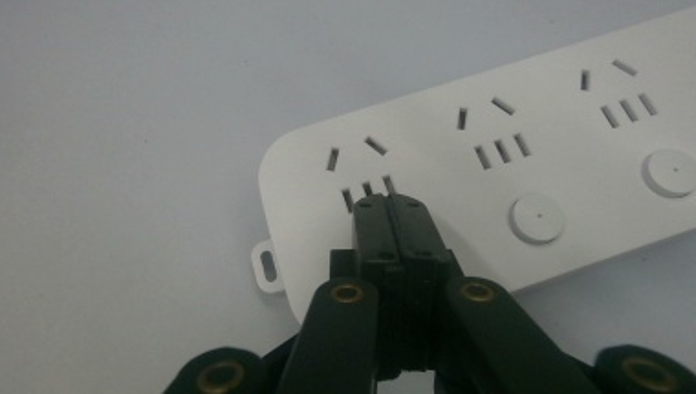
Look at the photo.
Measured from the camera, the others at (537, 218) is 110 mm away.
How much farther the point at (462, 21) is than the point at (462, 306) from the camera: 110 mm.
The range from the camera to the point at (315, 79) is 168 mm.
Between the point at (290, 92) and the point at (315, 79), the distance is 12 mm.
